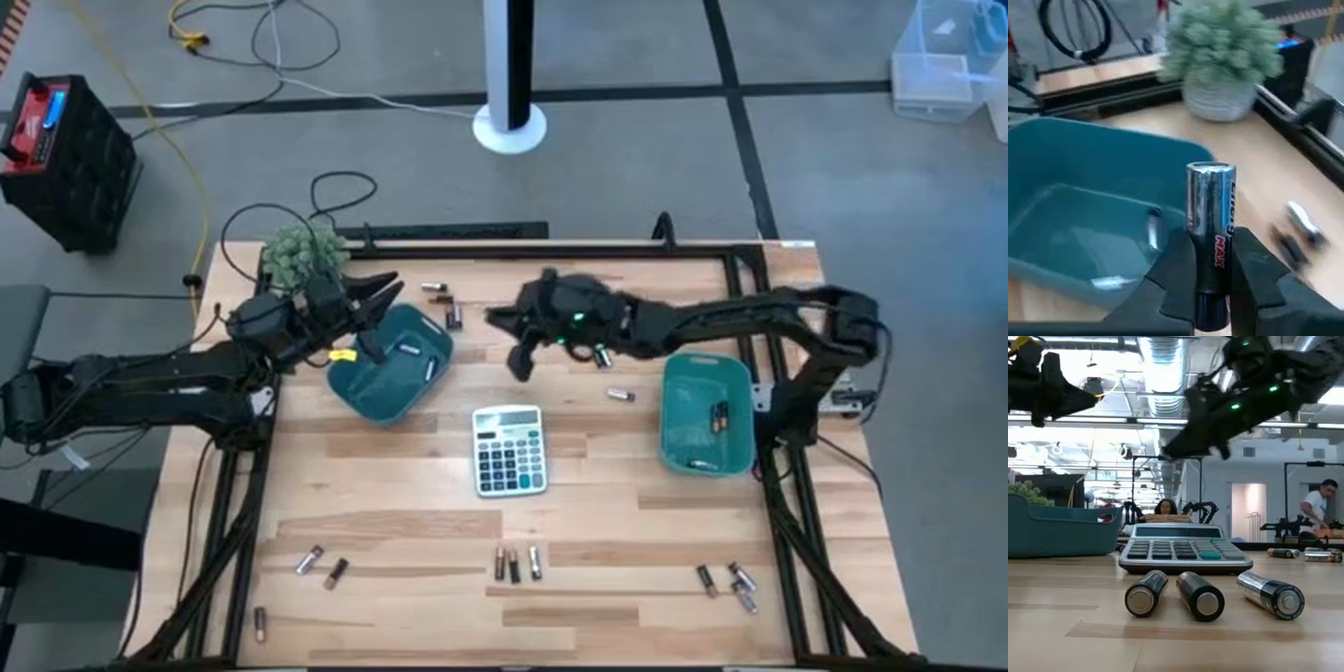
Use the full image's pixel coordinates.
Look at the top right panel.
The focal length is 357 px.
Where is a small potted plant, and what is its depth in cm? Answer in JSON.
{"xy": [1224, 48], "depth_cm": 38.3}
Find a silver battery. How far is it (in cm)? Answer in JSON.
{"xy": [1210, 240], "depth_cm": 9.6}
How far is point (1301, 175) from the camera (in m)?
0.381
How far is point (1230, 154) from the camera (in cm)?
41.5
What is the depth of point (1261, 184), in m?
0.374
